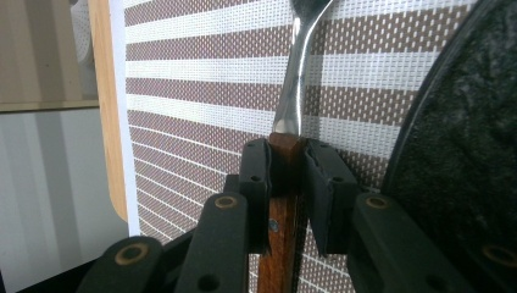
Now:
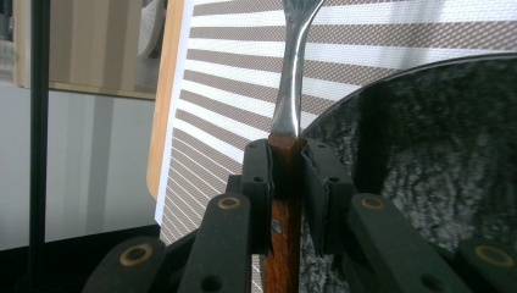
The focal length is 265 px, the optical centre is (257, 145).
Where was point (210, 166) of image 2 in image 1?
[201, 156]
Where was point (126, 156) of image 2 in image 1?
[90, 176]
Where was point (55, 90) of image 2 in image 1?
out of view
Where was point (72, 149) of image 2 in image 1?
[21, 181]
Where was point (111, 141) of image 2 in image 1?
[68, 161]
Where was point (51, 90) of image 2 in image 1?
out of view
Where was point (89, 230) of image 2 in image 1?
[65, 267]
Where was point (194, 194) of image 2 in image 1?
[183, 208]
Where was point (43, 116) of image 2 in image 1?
out of view
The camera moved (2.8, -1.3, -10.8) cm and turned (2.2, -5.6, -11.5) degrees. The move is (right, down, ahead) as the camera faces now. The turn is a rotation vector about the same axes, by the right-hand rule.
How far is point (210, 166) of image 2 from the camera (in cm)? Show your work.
Match in image 1: (201, 156)
Lens distortion: small
With the camera's turn undone = (201, 156) rotated by (-2.2, 5.6, 11.5) degrees = (225, 157)
Parallax in x = 225 − 210 = 15 px
Pixels from centre = 225 − 257 = -32 px
Depth = (focal length × move right − pixels from centre × move ahead) / parallax = (265 × 2.8 − (-32) × (-10.8)) / 15 = (742 − 345.6) / 15 = 396.4 / 15 = 26.4 cm
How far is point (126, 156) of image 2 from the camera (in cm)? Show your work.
Match in image 1: (90, 176)
Lens distortion: small
With the camera's turn undone = (90, 176) rotated by (-2.2, 5.6, 11.5) degrees = (120, 155)
Parallax in x = 120 − 126 = -6 px, too small to triangulate
Depth ≈ 127.8 cm
